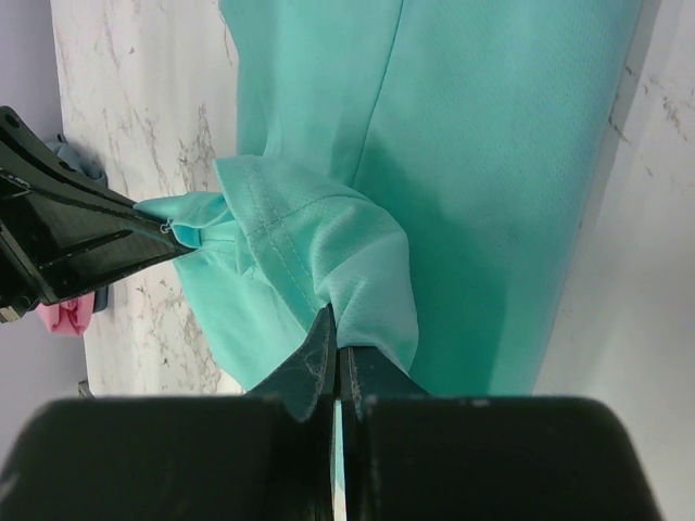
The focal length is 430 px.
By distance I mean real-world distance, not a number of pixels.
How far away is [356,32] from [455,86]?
61 millimetres

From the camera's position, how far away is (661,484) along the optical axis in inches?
5.73

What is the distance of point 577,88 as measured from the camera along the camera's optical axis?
14.1 cm

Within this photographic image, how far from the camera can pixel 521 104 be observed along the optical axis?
6.08 inches

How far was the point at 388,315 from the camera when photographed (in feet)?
0.442

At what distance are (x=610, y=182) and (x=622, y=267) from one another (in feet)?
0.096

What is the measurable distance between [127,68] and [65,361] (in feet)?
1.954

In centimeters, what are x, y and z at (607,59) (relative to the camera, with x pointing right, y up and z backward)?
(8.5, 6.5, -13.5)

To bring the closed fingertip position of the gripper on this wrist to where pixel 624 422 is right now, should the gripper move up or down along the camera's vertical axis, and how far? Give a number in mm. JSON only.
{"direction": "down", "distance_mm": 37}

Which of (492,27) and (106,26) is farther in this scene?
(106,26)

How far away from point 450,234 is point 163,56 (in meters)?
0.318

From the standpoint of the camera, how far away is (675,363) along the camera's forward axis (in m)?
0.138

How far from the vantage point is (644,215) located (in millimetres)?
138

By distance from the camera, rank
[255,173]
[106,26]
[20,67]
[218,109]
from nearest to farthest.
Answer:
[255,173]
[218,109]
[106,26]
[20,67]

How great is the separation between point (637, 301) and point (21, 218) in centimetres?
28.2

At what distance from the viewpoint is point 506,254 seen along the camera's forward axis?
0.548 feet

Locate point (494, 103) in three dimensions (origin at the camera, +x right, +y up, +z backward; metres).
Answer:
(0.057, 0.060, -0.161)

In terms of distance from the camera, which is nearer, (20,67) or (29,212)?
(29,212)

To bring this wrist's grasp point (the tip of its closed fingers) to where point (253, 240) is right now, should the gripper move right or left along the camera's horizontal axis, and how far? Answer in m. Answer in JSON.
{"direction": "left", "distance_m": 0.035}

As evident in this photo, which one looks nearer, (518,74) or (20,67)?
(518,74)

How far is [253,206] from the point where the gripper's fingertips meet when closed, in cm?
6.1

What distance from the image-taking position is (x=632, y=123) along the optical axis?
0.137 m

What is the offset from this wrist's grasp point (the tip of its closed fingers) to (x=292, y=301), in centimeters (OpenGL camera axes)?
(-1.9, 0.5, -1.7)

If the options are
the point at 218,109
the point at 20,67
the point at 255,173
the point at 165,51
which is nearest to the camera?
the point at 255,173

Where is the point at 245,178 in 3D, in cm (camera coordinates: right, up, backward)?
(-4.2, 3.5, -17.9)

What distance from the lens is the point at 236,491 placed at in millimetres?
29
